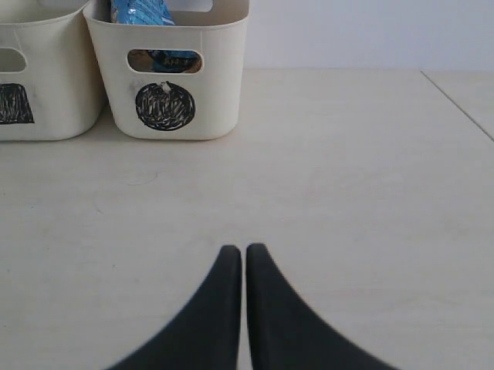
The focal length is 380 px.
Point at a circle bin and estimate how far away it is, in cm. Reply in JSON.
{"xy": [155, 105], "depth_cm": 43.5}
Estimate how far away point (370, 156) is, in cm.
45.5
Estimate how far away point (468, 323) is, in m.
0.279
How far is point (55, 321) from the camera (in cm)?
27.5
